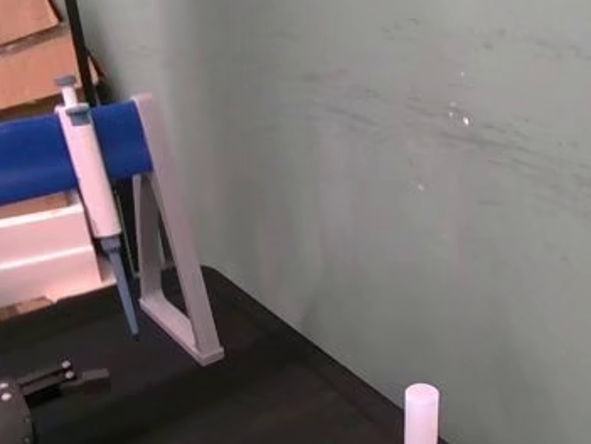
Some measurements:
> The spot at pixel (154, 340) is how far from the camera in m?
0.764
> Could you work out the distance between the spot at pixel (154, 340) and the spot at pixel (420, 84) in m?
0.463
> Between the spot at pixel (305, 29) and the spot at pixel (420, 84), which is further from where the shot was taken?
spot at pixel (305, 29)
> which is nearer, the spot at pixel (164, 194) or the spot at pixel (366, 189)
spot at pixel (164, 194)
> How far does the camera sit from the spot at pixel (393, 318) in m?
1.073
